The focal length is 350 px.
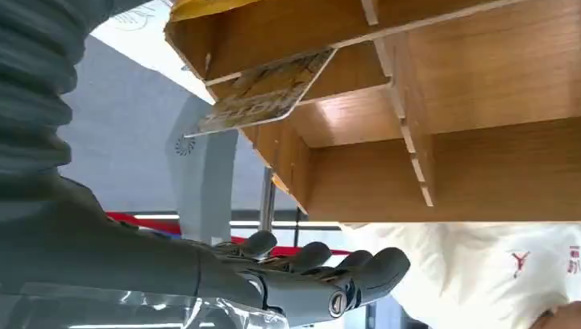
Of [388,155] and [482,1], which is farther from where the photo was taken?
[388,155]

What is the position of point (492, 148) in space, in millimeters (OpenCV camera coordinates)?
(130, -10, 219)

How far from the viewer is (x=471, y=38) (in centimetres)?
18.0

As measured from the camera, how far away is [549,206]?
193mm

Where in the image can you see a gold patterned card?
[262, 97]

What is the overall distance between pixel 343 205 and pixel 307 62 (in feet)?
0.436

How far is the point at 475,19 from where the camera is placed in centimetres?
17.2

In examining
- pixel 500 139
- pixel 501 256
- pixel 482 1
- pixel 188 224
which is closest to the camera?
pixel 482 1

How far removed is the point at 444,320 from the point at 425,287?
0.272 ft

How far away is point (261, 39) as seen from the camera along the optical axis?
0.591ft

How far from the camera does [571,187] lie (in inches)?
7.51

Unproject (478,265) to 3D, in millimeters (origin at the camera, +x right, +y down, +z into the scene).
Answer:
(363, 196, 651)

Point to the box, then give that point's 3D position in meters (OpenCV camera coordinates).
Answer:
(508,151), at (0.137, -0.008, 0.213)

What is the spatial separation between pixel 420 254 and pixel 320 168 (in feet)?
1.597

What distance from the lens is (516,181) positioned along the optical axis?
0.206 metres

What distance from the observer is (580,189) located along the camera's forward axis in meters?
0.188

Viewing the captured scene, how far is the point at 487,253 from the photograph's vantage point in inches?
25.58

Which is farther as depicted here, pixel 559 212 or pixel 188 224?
pixel 188 224

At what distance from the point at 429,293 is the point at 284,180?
22.14 inches
